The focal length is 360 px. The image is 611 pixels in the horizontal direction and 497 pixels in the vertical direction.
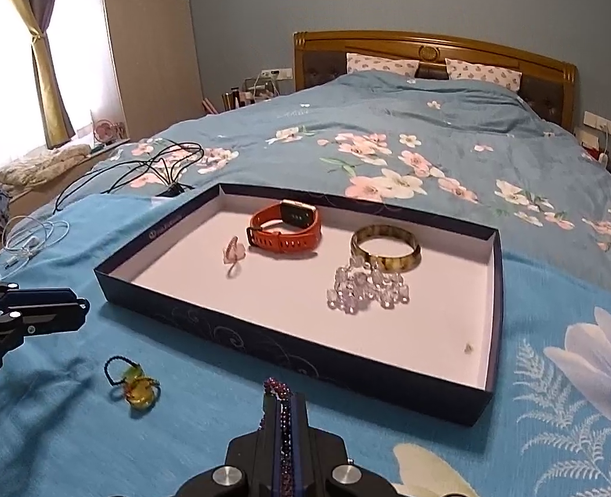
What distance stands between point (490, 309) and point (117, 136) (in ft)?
8.86

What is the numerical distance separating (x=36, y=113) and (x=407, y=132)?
2450 millimetres

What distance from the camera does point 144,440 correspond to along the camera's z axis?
160 millimetres

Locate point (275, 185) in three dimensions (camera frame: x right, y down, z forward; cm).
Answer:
(-4.9, -10.8, 59.6)

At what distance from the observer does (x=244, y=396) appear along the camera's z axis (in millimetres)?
188

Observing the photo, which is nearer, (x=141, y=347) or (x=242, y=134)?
(x=141, y=347)

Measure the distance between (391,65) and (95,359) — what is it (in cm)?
211.8

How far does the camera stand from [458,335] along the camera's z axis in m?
0.22

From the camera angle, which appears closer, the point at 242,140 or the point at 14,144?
the point at 242,140

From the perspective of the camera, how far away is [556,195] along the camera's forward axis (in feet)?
2.38

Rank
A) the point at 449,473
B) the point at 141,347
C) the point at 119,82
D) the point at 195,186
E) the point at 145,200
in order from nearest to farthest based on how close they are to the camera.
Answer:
1. the point at 449,473
2. the point at 141,347
3. the point at 145,200
4. the point at 195,186
5. the point at 119,82

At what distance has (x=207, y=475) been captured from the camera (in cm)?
6.8

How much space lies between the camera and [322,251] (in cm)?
31.5

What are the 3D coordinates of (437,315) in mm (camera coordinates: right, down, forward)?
(95, 44, 239)

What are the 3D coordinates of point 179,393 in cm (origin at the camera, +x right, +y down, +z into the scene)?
(-7.5, 8.4, 19.0)

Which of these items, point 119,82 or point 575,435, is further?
point 119,82

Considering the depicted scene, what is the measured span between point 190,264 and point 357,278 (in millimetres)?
148

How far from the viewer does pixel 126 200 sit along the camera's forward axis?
47.2 centimetres

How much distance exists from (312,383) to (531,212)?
2.115ft

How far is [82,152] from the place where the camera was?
1988 mm

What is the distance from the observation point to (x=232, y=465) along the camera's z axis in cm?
7.4

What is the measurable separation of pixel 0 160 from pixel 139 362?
8.382 ft

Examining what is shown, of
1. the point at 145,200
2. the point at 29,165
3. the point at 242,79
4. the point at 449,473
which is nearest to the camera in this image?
the point at 449,473
